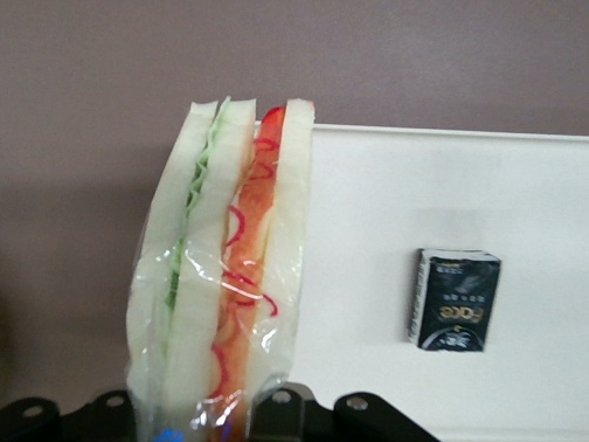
Which is nearest the camera out of the surface at 87,29 and the surface at 217,301?

The surface at 217,301

how far apart the plastic-wrapped sandwich at 222,302 and the surface at 111,177
Give it in metres. (Use not visible if it's out of view.)

Roughly 0.248 meters

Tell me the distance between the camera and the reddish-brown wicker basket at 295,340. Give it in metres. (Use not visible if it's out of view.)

not visible

Say how far the surface at 374,425 is from the surface at 420,19. Give it in metres.

Roughly 0.300 meters

